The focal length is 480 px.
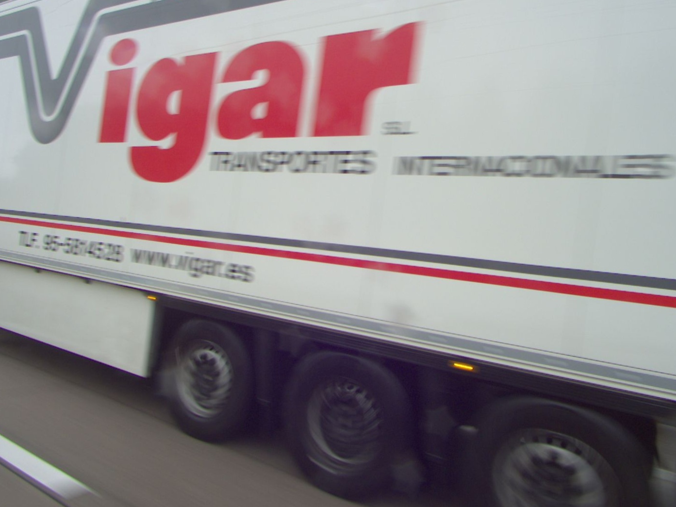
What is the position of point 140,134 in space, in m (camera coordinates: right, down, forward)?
(-1.75, -1.01, 4.30)

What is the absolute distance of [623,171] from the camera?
240 cm

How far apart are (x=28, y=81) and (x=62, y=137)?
3.58 ft

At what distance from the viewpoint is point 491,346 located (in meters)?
2.52

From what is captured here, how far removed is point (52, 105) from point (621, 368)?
5.51 m

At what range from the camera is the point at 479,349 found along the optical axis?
258cm

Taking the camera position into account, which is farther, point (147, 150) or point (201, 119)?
point (147, 150)

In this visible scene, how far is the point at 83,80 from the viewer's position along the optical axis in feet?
15.8

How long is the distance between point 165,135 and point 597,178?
130 inches

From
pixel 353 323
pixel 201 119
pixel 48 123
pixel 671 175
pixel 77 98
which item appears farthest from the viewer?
pixel 48 123

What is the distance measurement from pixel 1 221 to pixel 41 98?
1464 mm

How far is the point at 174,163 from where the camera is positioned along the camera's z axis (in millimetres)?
4052

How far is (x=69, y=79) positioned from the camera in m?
5.00

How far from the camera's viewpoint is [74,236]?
4.60 m

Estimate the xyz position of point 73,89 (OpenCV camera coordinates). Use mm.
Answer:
(-2627, -1557, 4837)

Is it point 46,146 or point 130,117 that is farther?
point 46,146

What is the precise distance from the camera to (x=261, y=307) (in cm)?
340

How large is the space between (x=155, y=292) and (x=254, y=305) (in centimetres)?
112

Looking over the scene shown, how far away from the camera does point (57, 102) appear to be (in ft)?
16.5

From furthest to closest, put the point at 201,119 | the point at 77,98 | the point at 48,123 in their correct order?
the point at 48,123 → the point at 77,98 → the point at 201,119

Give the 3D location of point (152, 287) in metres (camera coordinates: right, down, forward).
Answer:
(-1.54, 0.28, 3.98)

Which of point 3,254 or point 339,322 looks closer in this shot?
point 339,322

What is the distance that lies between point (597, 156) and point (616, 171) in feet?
0.39
